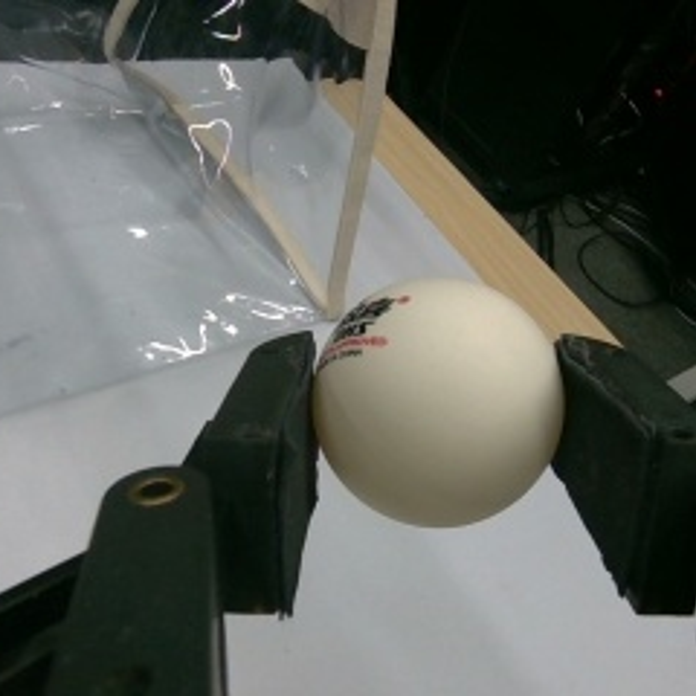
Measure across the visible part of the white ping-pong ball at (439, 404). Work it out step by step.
Actual span ≈ 3.7 cm
Edge pixels: (439, 279), (439, 526)
Span in the image = 526 − 279 = 247 px
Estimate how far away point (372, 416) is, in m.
0.087
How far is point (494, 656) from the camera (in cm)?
27.3
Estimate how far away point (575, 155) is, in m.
1.743
